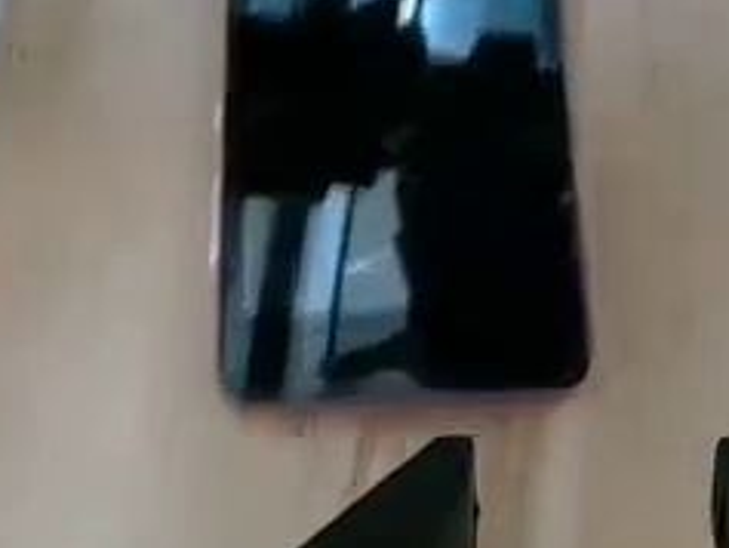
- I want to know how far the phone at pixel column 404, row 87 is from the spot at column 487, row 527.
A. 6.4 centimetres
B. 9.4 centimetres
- B
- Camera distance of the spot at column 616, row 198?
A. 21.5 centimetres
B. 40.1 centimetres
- A
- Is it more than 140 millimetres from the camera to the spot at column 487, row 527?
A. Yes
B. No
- A
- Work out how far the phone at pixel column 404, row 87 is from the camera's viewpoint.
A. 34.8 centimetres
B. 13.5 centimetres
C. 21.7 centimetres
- C
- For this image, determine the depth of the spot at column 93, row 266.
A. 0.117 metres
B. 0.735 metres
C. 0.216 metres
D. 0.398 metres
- C
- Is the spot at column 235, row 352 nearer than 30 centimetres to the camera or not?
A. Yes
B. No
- A
